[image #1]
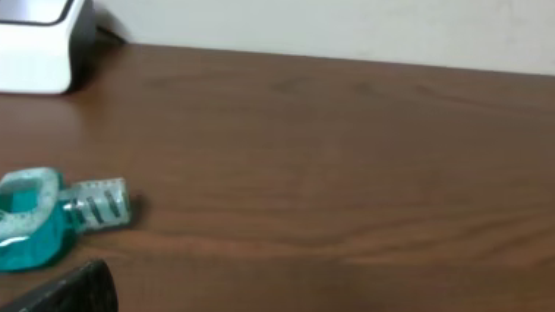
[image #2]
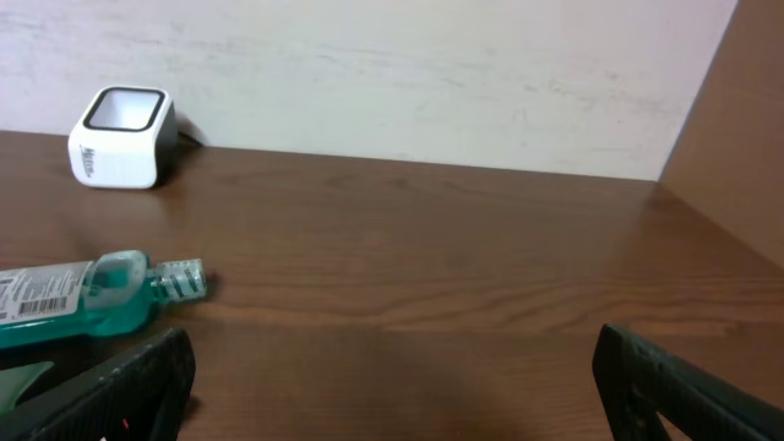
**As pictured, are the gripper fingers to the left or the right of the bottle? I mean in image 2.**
right

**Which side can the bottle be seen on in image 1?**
left

